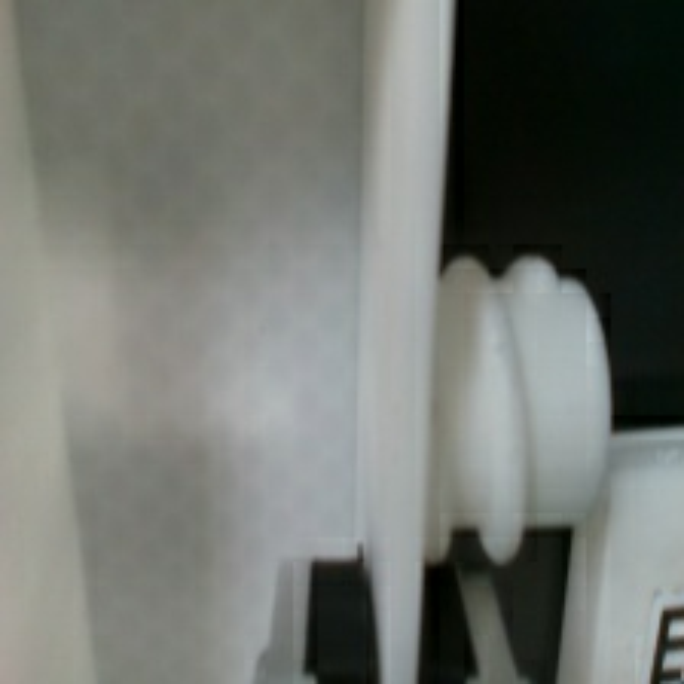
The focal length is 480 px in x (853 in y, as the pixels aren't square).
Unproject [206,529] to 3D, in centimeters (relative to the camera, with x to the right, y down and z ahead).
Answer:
(-3.1, 2.4, 10.6)

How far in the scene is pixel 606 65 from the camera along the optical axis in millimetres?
91

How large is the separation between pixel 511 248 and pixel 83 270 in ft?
0.257

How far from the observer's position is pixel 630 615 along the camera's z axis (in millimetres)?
103

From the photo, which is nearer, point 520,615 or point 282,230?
point 282,230

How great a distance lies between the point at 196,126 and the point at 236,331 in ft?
0.076

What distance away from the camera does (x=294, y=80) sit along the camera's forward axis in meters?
0.087

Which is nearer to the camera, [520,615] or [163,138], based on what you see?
[163,138]

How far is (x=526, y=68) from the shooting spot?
90 mm

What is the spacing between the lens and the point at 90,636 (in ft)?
0.358

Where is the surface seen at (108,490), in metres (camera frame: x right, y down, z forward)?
(-0.050, 0.018, 0.101)

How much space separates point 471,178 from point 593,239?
27mm

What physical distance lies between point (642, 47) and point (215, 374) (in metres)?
0.090

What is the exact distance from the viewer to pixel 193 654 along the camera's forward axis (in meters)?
0.112

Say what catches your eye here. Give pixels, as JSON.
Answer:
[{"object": "ridged white knob", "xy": [520, 398]}, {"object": "thin upright white panel", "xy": [410, 276]}]

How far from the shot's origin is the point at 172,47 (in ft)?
0.278

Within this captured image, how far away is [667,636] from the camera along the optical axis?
0.105m
